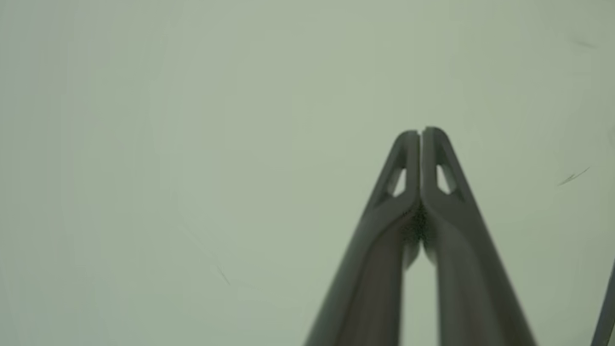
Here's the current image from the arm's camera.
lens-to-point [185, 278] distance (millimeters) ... 814
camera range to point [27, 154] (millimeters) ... 646
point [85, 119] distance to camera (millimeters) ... 611
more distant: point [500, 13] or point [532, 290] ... point [532, 290]
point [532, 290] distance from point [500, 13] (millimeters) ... 636
